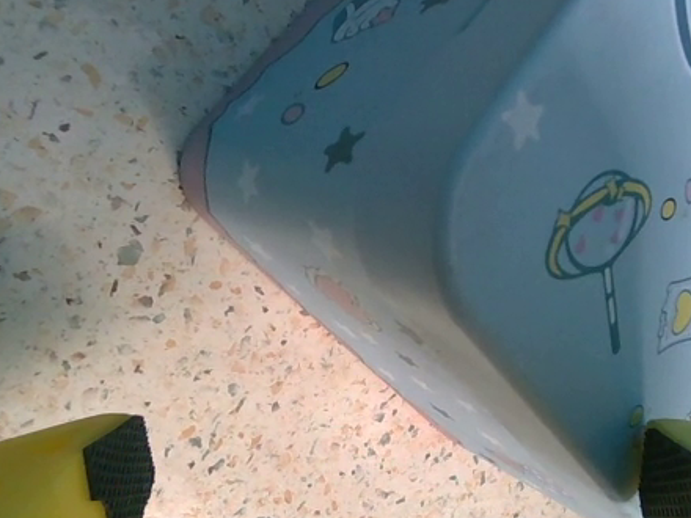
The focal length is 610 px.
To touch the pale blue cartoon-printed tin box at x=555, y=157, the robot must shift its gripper 0.019 m to the right, 0.047 m up and 0.001 m back.
